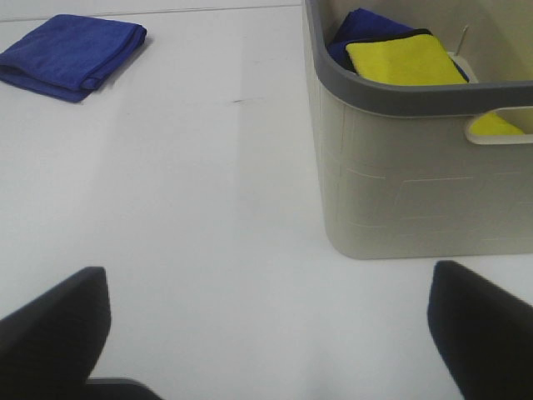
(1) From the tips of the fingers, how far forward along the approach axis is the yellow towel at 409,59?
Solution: 0.378 metres
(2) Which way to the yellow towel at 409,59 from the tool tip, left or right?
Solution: right
